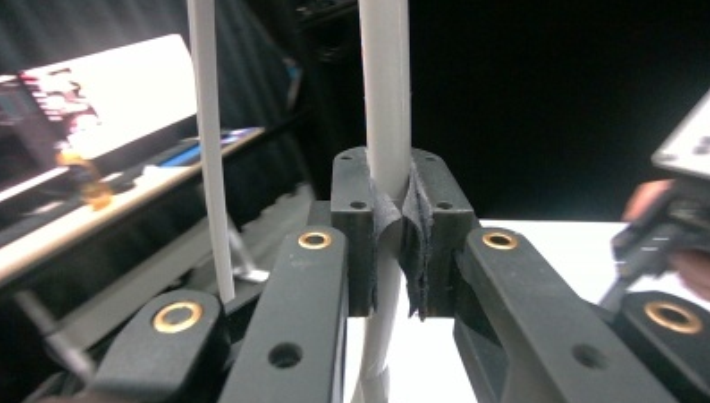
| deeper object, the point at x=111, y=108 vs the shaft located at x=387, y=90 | the point at x=111, y=108 |
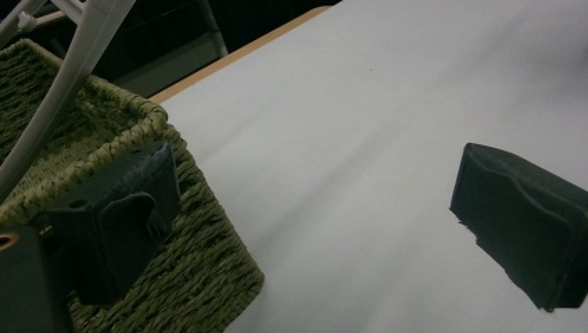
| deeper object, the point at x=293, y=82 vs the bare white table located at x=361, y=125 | the point at x=293, y=82 |
